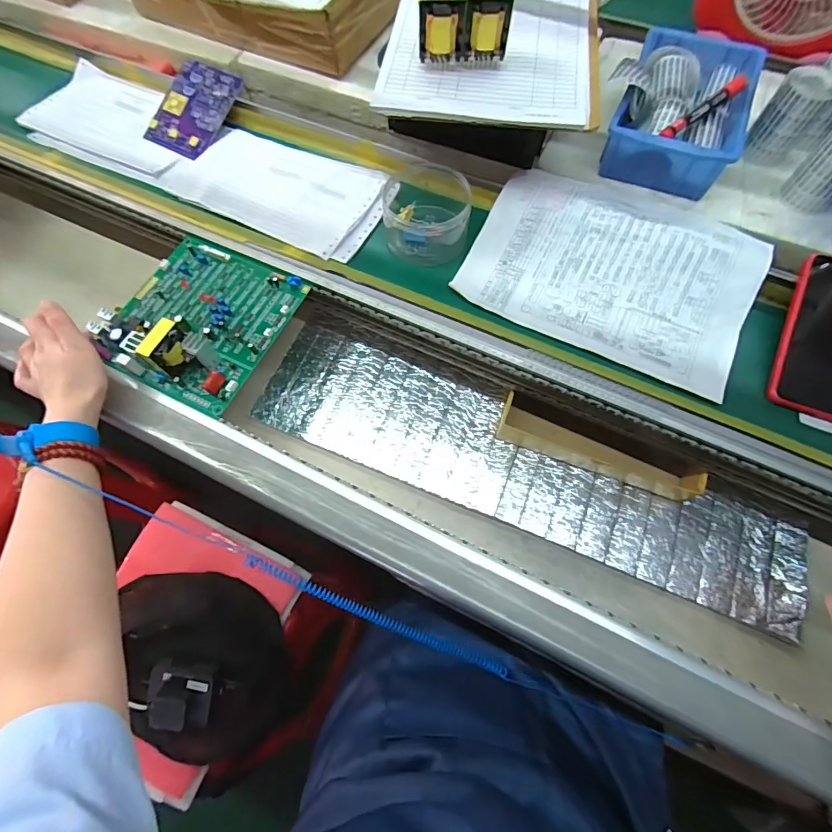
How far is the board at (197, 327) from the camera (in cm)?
44.9
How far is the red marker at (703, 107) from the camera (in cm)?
44.8
